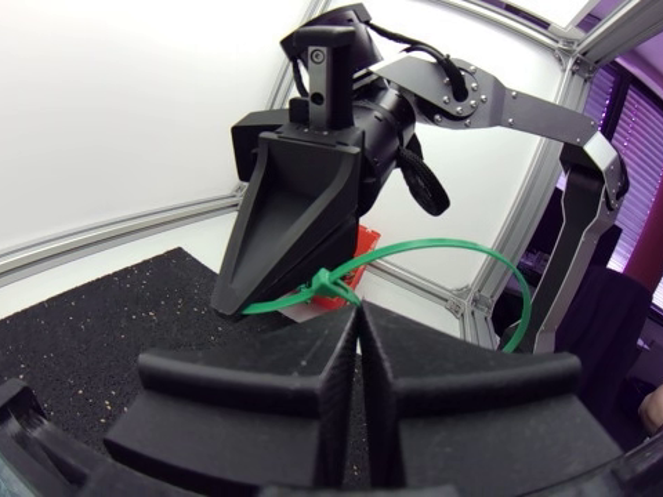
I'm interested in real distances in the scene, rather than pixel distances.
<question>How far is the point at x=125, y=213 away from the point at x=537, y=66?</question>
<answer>Around 40.3 inches</answer>
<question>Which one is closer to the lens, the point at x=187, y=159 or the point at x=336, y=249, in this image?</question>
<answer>The point at x=336, y=249</answer>
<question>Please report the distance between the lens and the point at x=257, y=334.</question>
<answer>Around 17.5 inches</answer>
